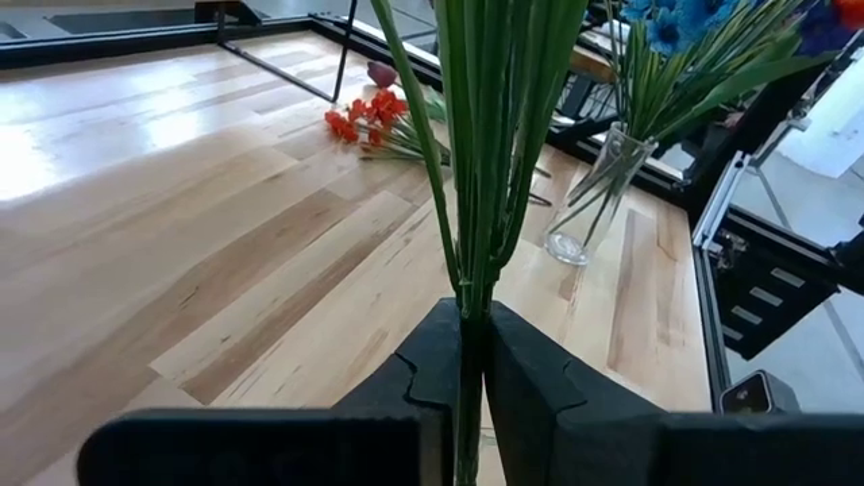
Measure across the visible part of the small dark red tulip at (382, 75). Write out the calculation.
Actual span ≈ 5.0 cm
Edge pixels: (369, 62), (392, 85)
Apparent span = sqrt((392 - 369)^2 + (85 - 62)^2) = 33 px
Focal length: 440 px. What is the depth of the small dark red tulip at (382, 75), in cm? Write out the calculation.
Depth = focal length * actual span / apparent span = 440 * 5.0 / 33 = 66.7 cm
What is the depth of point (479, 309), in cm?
9.7
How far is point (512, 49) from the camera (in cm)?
8.3
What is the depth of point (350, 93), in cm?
62.9
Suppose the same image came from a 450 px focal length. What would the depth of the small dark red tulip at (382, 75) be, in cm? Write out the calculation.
Depth = focal length * actual span / apparent span = 450 * 5.0 / 33 = 68.2 cm
